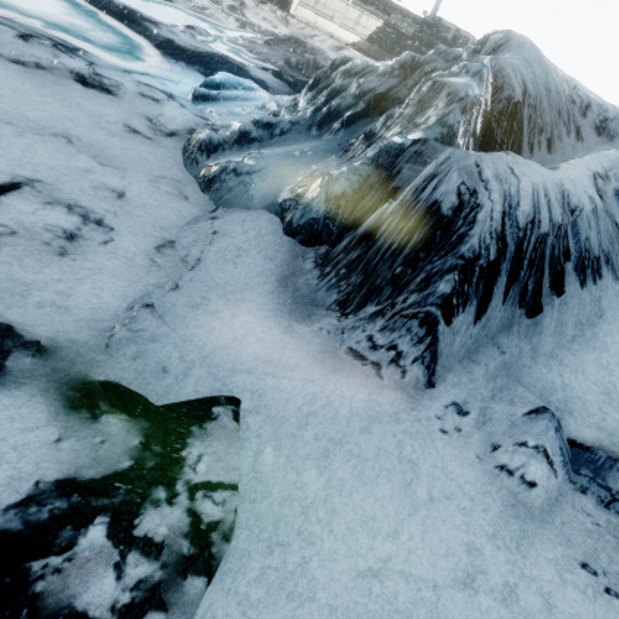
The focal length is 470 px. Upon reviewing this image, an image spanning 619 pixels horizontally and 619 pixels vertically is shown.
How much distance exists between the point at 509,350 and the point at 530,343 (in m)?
0.33

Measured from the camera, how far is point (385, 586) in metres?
3.63

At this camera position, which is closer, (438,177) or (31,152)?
(438,177)

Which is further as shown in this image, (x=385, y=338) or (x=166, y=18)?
(x=166, y=18)

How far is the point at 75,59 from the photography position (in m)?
11.2

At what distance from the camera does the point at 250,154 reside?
9189 mm

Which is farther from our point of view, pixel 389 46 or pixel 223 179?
pixel 389 46

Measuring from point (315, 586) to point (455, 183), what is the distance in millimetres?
4147

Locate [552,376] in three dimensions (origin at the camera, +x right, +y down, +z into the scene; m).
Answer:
(2.71, 0.73, 5.18)

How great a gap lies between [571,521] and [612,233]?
13.6ft

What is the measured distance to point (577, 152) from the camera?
32.3 ft

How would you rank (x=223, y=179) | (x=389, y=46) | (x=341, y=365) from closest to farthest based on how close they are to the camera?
(x=341, y=365)
(x=223, y=179)
(x=389, y=46)

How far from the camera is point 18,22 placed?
1220 cm

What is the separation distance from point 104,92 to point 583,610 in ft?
39.7

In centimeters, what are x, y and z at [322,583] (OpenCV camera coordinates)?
(11, 198, 362)

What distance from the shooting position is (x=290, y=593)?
3552mm

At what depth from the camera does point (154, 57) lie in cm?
1541

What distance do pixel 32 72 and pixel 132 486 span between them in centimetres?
1012

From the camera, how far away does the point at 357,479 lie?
13.8 feet

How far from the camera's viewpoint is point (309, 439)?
4.47 m

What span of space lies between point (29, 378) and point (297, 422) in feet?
8.11

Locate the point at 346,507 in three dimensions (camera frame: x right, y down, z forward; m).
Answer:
(0.31, 1.62, 4.04)

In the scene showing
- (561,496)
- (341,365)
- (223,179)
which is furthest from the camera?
(223,179)
